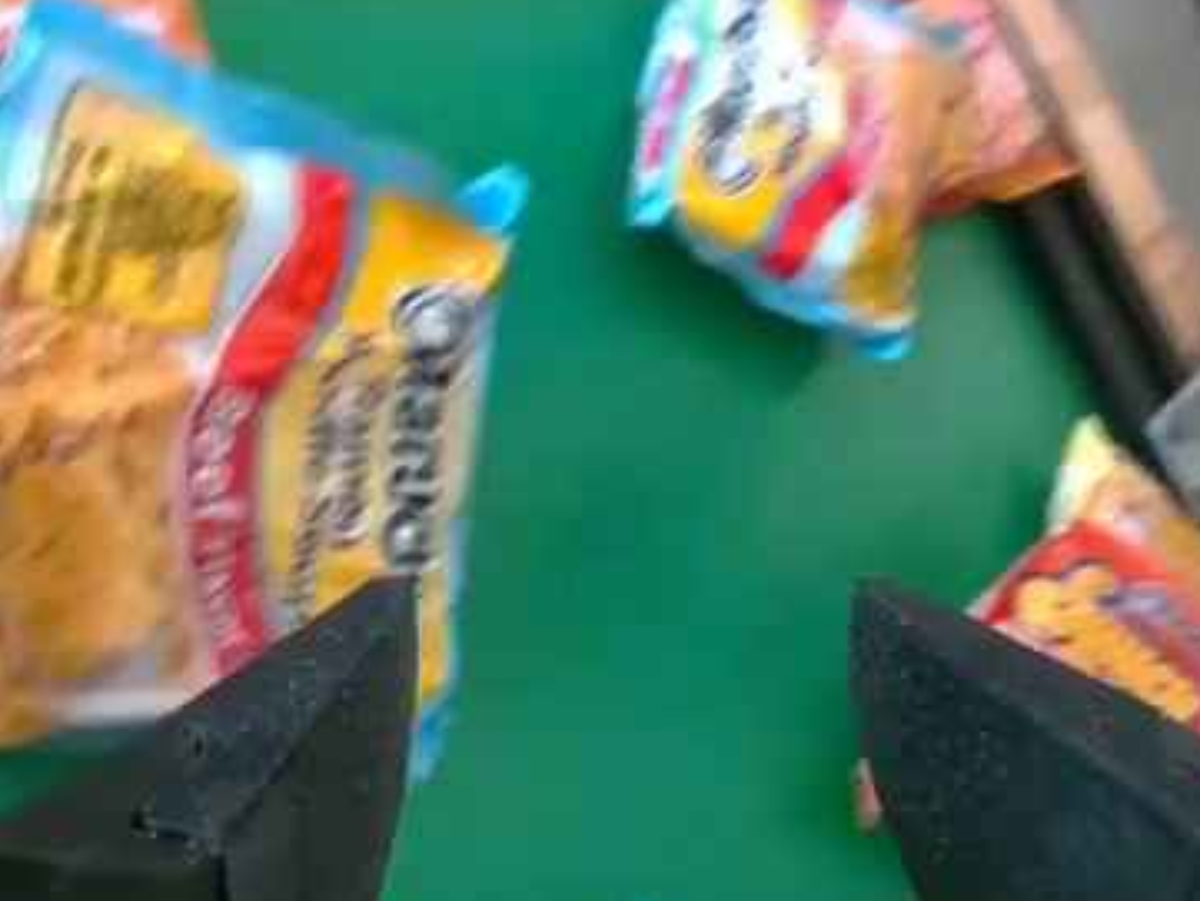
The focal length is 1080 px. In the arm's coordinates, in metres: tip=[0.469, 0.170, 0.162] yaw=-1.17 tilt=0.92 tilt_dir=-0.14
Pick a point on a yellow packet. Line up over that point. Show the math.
Yellow packet: at (214, 410)
Where the gripper would land: (175, 768)
Gap right in the image ≈ -0.017 m, ignoring height (the point only appears right of the landing spot because of the viewpoint)
Gap up in the image ≈ 0.058 m
Image right, in the arm's axes = (cos(yaw), sin(yaw)) = (cos(-1.17), sin(-1.17)) = (0.390, -0.921)
Image up, in the arm's axes = (-sin(yaw), cos(yaw)) = (0.921, 0.390)
Move = gap right × image right + gap up × image up = -0.017 × (0.390, -0.921) + 0.058 × (0.921, 0.390) = (0.047, 0.038) m
New position = tip + move = (0.469, 0.170) + (0.047, 0.038) = (0.516, 0.208) m
Distance to move = √(0.047² + 0.038²) = 0.060 m
Lined up to begin with (within 0.02 m)? 0.060 ≥ 0.02, so no
